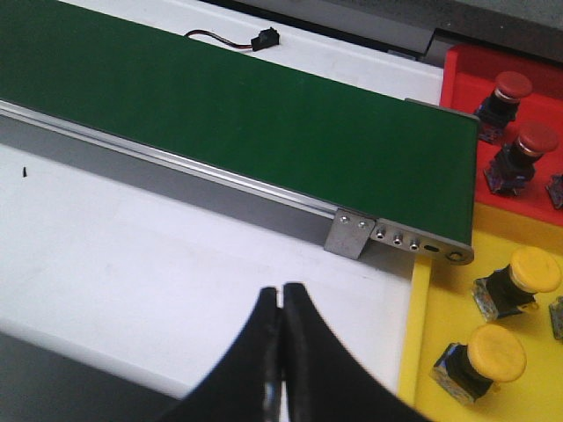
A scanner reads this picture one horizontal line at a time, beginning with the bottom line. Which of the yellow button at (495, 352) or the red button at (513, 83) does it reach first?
the yellow button
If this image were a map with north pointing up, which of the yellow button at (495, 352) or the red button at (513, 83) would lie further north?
the red button
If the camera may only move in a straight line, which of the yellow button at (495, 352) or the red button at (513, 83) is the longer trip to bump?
the red button
